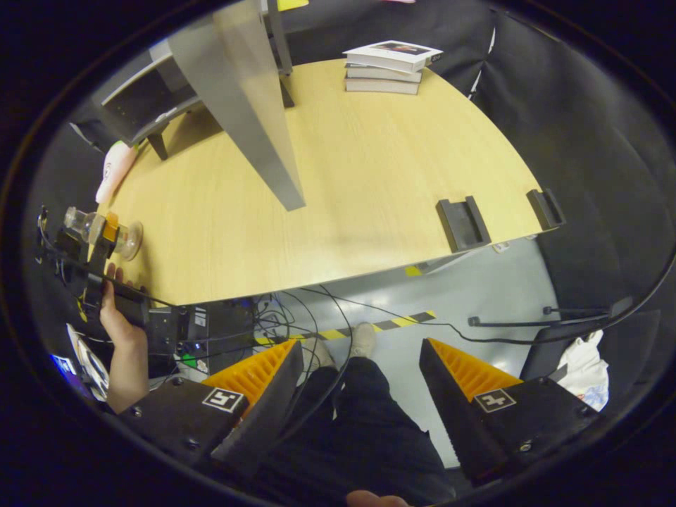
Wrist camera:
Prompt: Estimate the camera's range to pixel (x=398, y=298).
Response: about 994 mm

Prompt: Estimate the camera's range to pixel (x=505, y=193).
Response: about 265 mm

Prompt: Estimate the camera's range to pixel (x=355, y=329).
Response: about 950 mm

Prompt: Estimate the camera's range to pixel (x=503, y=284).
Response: about 929 mm

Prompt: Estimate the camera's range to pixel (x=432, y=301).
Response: about 967 mm

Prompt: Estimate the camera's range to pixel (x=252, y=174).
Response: about 329 mm

